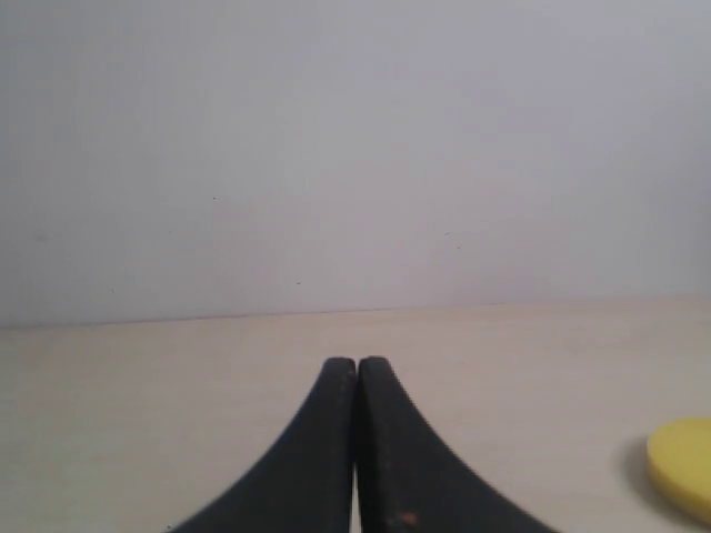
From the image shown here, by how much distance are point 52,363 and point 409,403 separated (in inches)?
27.21

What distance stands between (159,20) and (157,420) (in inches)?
17.11

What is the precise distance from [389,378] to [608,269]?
70.2cm

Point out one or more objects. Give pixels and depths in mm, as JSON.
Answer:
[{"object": "table", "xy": [168, 401], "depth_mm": 571}]

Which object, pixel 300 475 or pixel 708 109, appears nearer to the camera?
pixel 300 475

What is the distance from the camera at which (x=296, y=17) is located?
0.62 meters

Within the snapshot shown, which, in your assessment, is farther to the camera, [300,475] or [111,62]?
[111,62]

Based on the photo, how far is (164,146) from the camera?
67.7 cm

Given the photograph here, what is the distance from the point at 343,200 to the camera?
0.69 meters

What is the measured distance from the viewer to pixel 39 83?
65.5 cm

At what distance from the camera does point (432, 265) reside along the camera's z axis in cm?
72.3

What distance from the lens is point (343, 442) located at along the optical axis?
0.274ft

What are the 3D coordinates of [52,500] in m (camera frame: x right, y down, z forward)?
(-0.244, 0.207, 0.448)

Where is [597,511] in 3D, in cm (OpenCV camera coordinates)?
(17.4, 19.1, 39.6)

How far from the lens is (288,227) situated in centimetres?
70.8

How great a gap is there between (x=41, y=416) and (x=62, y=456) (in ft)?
0.28

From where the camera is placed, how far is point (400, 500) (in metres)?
0.07
